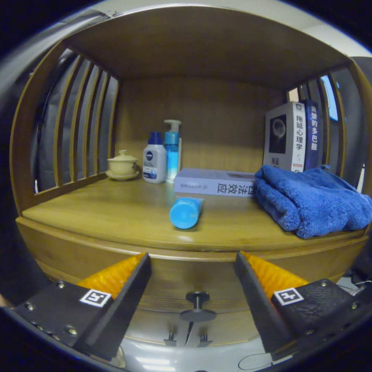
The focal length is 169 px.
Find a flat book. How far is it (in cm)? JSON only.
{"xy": [215, 181], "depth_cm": 32.5}
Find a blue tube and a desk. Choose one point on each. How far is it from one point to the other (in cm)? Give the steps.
Blue tube: at (185, 212), depth ≈ 17.7 cm
Desk: at (119, 216), depth ≈ 20.3 cm
Difference in the image plane ≈ 8.9 cm
Depth difference = 20.3 − 17.7 = 2.6 cm
Distance = √(difference in the image plane² + depth difference²) = √(8.9² + 2.6²) = 9.3 cm
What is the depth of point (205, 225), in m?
0.20
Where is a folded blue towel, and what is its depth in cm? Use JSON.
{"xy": [313, 199], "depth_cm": 15.9}
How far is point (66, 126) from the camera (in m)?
0.25
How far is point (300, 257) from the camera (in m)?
0.15
